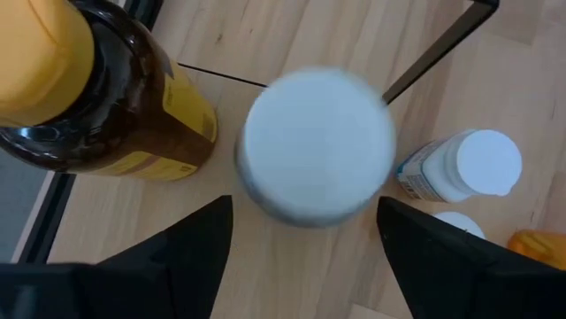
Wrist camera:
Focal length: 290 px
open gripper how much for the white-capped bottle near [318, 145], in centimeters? 5.0 centimeters
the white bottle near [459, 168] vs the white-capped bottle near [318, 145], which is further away the white bottle
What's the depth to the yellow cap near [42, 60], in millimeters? 78 millimeters
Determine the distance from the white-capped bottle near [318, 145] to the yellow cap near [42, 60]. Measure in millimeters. 82 millimeters
